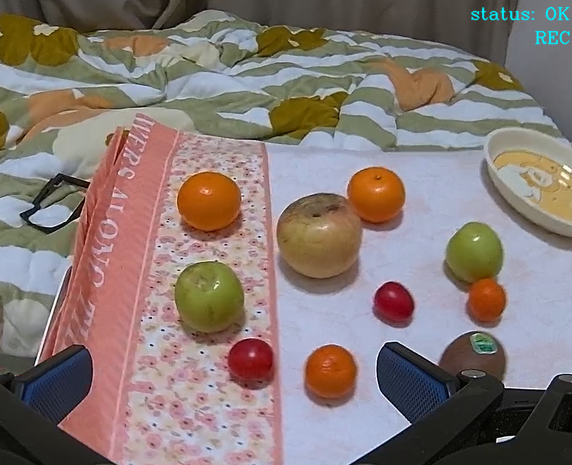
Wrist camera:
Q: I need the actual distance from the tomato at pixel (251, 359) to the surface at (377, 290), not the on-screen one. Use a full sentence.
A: As the crow flies, the tomato at pixel (251, 359) to the surface at (377, 290) is 12.1 cm.
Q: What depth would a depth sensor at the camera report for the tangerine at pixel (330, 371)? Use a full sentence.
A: The range from the camera to the tangerine at pixel (330, 371) is 28.9 cm.
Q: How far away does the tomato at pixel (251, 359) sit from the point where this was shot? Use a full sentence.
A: The distance between the camera and the tomato at pixel (251, 359) comes out to 30.1 cm.
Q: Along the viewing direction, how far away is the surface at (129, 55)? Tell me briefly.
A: The surface at (129, 55) sits 104.5 cm from the camera.
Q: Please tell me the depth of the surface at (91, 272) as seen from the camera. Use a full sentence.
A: From the look of it, the surface at (91, 272) is 36.3 cm from the camera.
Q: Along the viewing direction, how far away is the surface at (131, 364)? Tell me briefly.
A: The surface at (131, 364) is at a depth of 31.2 cm.
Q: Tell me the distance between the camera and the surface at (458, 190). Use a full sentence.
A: Looking through the camera, the surface at (458, 190) is about 49.1 cm away.
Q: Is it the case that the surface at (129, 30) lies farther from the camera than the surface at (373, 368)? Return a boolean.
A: true
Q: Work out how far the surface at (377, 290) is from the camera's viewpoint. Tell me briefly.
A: The camera depth at the surface at (377, 290) is 35.7 cm.
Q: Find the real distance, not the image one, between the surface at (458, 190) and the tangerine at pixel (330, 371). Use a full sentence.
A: Going straight from the surface at (458, 190) to the tangerine at pixel (330, 371) covers 30.0 cm.
